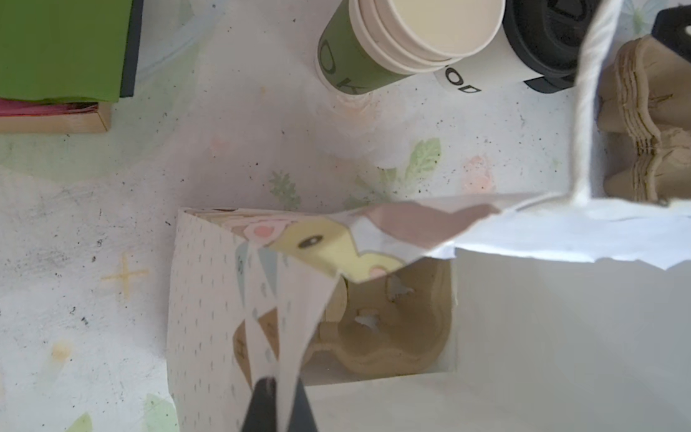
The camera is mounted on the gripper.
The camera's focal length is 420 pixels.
Query: Depth of pixel (119, 81) from the viewer?
A. 13.5 cm B. 23.9 cm
Result: B
Query: Depth of pixel (659, 133) from the viewer?
A. 127.3 cm B. 211.6 cm C. 76.6 cm D. 46.1 cm
Result: D
Query: Depth of pixel (103, 336) from the viewer?
A. 29.5 cm B. 14.3 cm
Result: A
Query: Depth of pixel (73, 315) from the viewer?
A. 19.3 cm B. 12.9 cm C. 28.7 cm
Result: C
Query: Depth of pixel (660, 151) from the viewer?
A. 125.3 cm B. 46.6 cm C. 205.5 cm D. 76.4 cm
Result: B
Query: Depth of pixel (685, 105) from the viewer?
A. 23.9 cm B. 50.0 cm C. 11.4 cm D. 5.4 cm
Result: B
Query: More than 10 cm between the camera and pixel (1, 427)?
A. Yes B. No
Result: A
